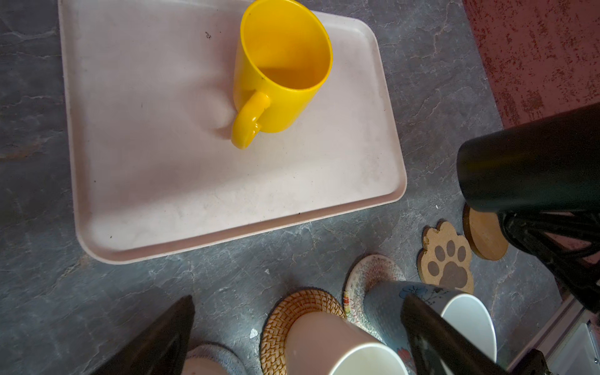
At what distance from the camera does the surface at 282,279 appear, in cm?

around 24.5cm

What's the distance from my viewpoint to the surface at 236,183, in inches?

around 9.4in

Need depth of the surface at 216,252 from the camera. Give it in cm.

around 22.4cm

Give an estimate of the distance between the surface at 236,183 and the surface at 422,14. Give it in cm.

around 47.7cm

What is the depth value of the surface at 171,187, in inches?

around 8.5in

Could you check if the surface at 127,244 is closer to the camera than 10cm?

no

